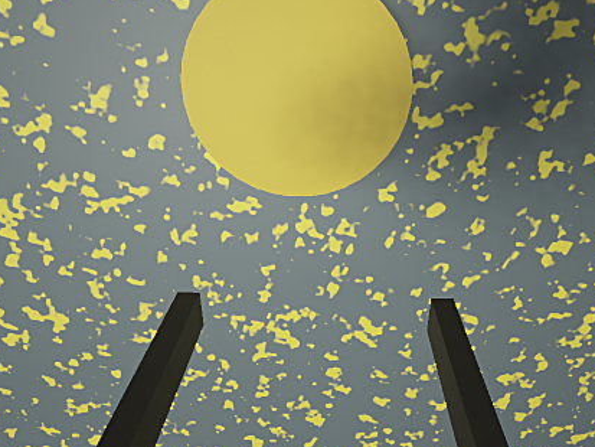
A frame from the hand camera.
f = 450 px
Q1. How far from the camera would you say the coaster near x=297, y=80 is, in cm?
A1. That's 19.7 centimetres.

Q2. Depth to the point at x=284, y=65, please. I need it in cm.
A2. Somewhere near 19.5 centimetres.

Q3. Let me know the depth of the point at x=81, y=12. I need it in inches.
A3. Somewhere near 7.6 inches.

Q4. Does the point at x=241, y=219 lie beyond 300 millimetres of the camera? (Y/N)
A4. N

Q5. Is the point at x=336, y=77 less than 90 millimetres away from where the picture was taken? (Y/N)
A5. N

